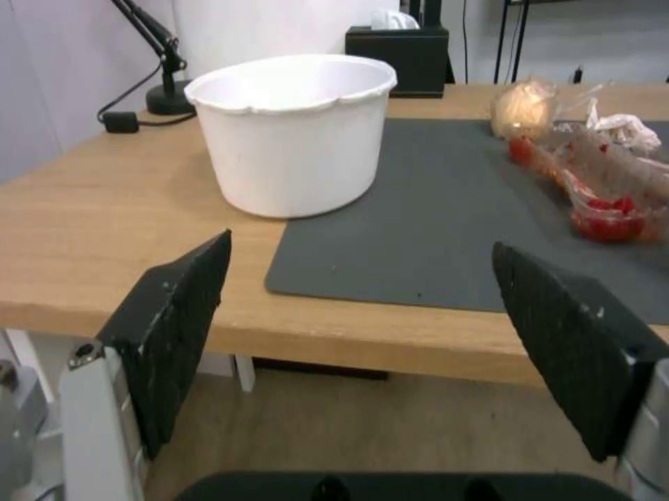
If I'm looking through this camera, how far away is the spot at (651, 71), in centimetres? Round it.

259

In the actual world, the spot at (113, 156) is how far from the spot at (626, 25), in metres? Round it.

3.42

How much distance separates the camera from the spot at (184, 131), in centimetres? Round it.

59

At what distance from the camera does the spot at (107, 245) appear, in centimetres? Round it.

33

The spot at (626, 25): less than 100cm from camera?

no

